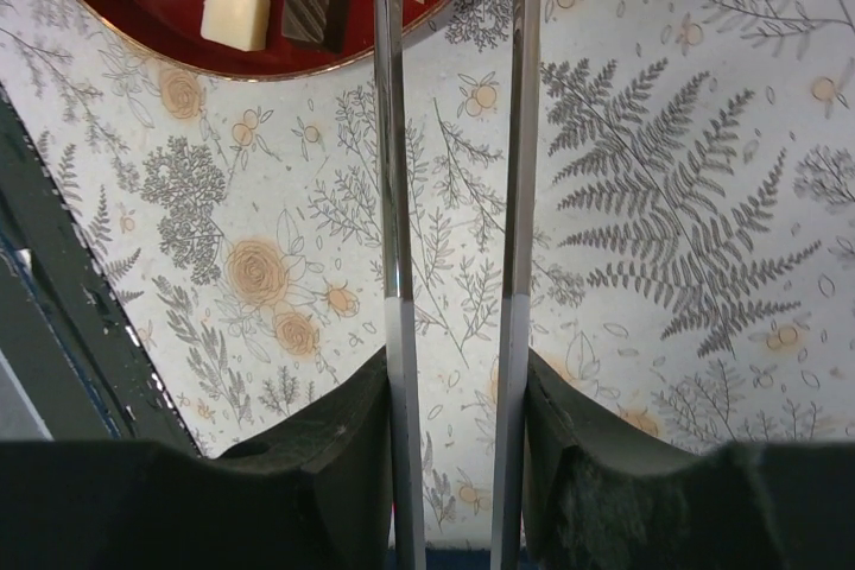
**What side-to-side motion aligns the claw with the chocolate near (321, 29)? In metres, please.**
0.062 m left

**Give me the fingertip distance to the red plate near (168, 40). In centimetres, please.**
22.9 cm

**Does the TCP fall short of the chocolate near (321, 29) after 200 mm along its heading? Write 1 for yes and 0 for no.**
0

